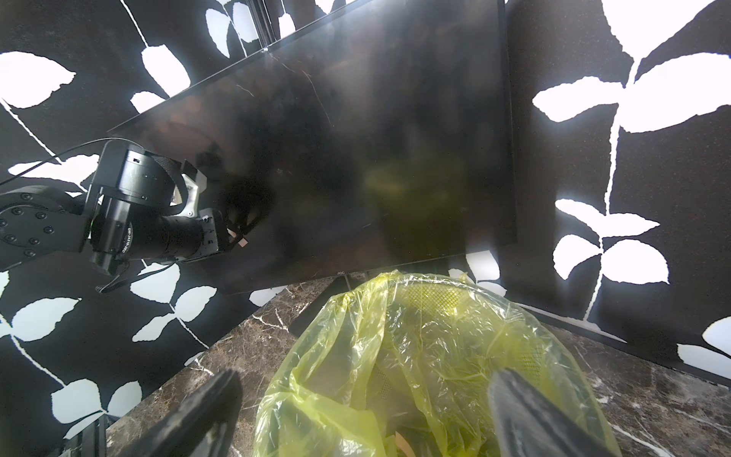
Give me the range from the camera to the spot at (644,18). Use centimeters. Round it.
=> 28
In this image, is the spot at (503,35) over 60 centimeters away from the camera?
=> No
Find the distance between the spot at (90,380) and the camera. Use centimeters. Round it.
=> 56
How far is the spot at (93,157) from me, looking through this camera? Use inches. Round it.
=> 20
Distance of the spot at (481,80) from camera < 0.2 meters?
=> No
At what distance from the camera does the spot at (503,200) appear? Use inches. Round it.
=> 15
